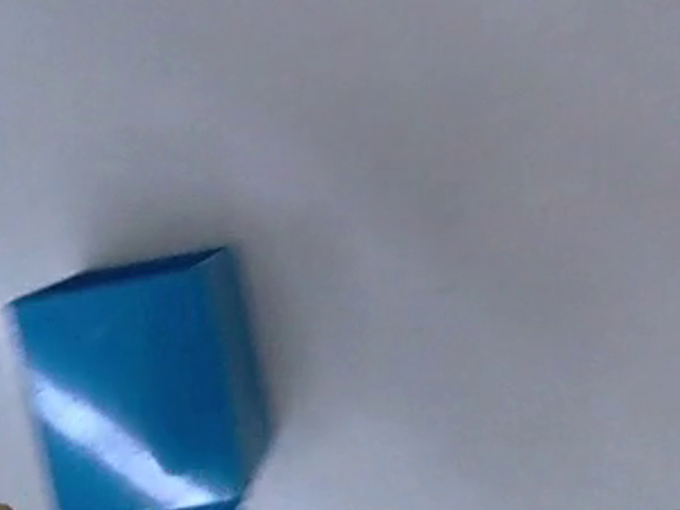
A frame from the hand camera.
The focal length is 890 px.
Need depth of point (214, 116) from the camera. ~6.5 inches
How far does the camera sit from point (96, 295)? ~5.5 inches
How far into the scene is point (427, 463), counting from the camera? ~6.7 inches
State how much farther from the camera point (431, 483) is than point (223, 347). ~1.2 inches
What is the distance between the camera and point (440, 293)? ~6.5 inches
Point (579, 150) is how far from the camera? ~6.3 inches
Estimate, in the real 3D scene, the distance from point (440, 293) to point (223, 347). ~1.8 inches
